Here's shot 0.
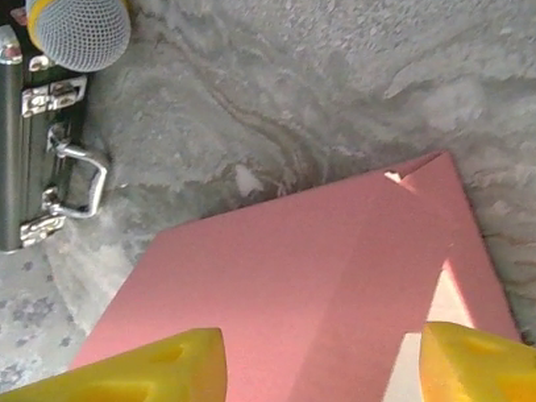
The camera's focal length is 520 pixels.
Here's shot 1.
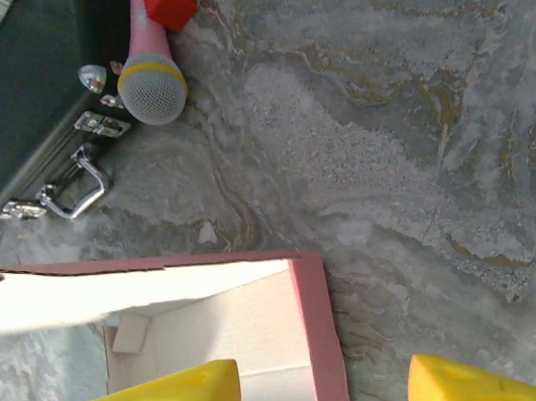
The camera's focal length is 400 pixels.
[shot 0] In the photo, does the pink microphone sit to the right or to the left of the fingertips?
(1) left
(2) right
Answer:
1
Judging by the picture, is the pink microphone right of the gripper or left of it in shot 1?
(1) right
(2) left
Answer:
2
